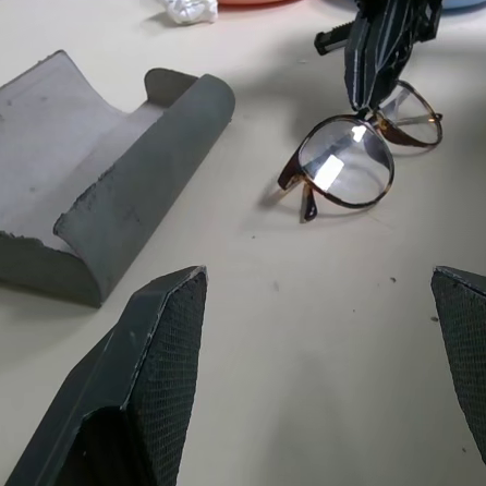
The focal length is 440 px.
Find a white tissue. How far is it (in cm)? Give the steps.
Location: (190, 1)
Edge pixels: (161, 1), (216, 1)
Size in pixels = 216 - 161 = 55 px
Real size ≈ 5.4 cm
Depth = focal length · real size / size in pixels = 440 · 5.4 / 55 = 43.2 cm
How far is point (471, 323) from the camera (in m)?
0.08
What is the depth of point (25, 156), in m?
0.24
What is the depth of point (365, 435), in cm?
13.1
